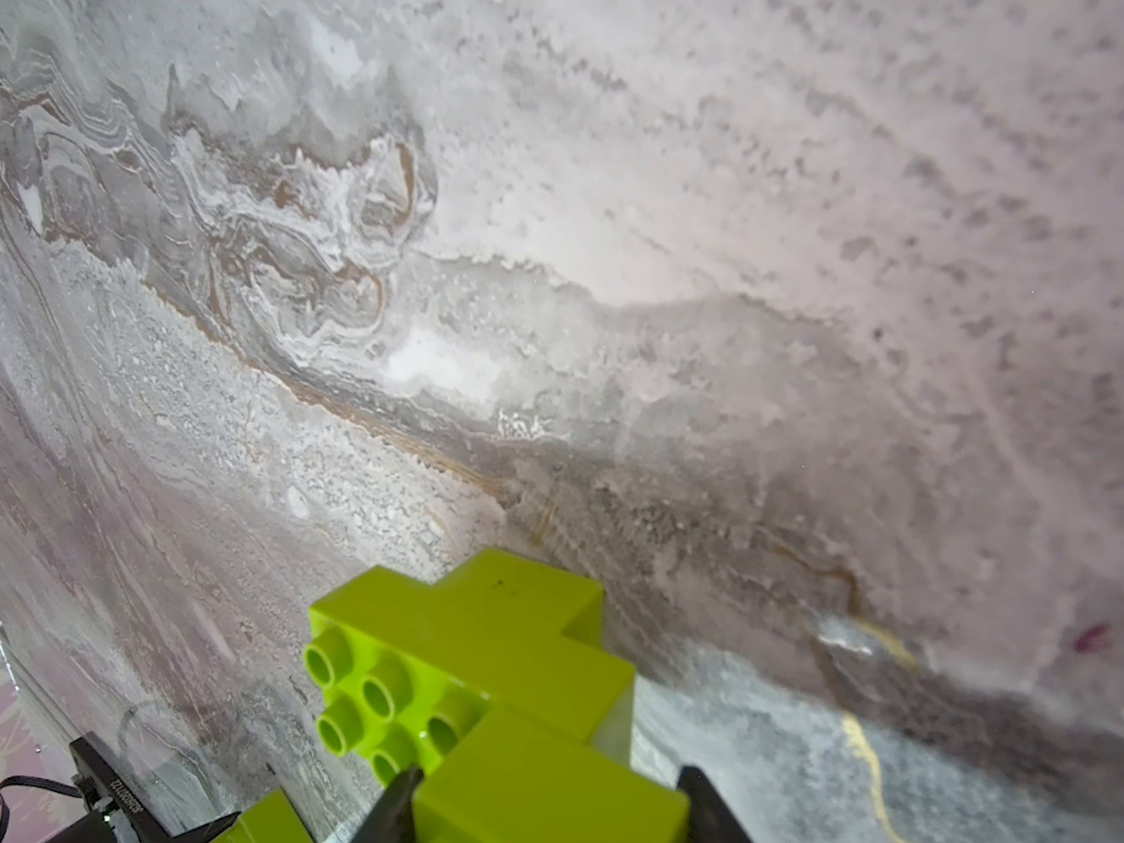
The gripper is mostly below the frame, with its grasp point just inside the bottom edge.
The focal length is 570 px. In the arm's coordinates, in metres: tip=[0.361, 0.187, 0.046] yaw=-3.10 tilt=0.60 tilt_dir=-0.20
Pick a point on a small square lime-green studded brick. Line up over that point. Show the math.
Small square lime-green studded brick: pixel (531, 803)
Going straight down, the gripper lands at: (543, 802)
Gap right in the picture ≈ 0.007 m (as if seen from straight overhead; perspective puts the point's pixel left of the landing spot)
Gap up in the picture ≈ 0.015 m
Picture right, in the arm's axes = (cos(yaw), sin(yaw)) = (cos(-3.10), sin(-3.10)) = (-0.999, -0.042)
Picture up, in the arm's axes = (-sin(yaw), cos(yaw)) = (0.042, -0.999)
Move = gap right × picture right + gap up × picture up = 0.007 × (-0.999, -0.042) + 0.015 × (0.042, -0.999) = (-0.006, -0.015) m
New position = tip + move = (0.361, 0.187) + (-0.006, -0.015) = (0.355, 0.172) m
Distance to move = √((-0.006)² + (-0.015)²) = 0.016 m
Lined up already (within 0.02 m)? 0.016 < 0.02, so yes
